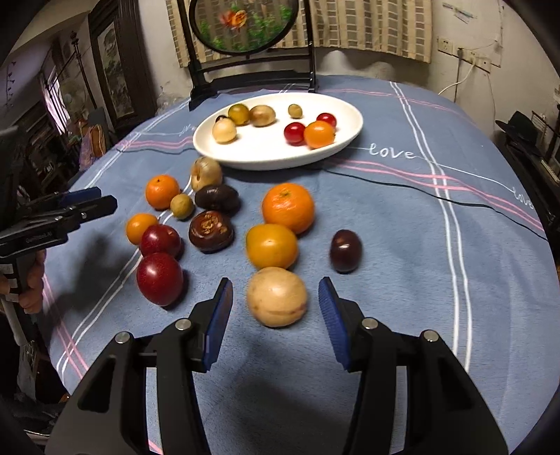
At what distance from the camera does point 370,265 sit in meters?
0.160

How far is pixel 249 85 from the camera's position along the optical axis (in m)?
0.503

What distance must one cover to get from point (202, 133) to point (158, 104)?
1.492m

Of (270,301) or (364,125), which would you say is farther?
(364,125)

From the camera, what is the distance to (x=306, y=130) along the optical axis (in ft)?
0.821

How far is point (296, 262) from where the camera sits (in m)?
0.172

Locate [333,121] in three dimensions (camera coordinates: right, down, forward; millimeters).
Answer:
(82, -155, 278)

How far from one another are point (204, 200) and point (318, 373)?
6.87 inches

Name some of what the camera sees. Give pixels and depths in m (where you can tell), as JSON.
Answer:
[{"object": "pale tan fruit", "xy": [277, 296], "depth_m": 0.121}, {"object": "white plate", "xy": [273, 158]}]

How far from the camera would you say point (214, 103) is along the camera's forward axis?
480mm

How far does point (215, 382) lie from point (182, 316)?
0.192ft

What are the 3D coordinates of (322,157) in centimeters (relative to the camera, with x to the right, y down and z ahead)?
(5.2, -8.1, 23.2)

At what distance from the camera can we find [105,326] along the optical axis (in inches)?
5.57

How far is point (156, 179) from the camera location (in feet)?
0.748

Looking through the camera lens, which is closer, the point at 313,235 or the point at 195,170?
the point at 313,235

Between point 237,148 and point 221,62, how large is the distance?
1190 millimetres

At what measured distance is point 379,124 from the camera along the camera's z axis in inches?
11.92

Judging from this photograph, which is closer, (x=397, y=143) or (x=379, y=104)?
(x=397, y=143)
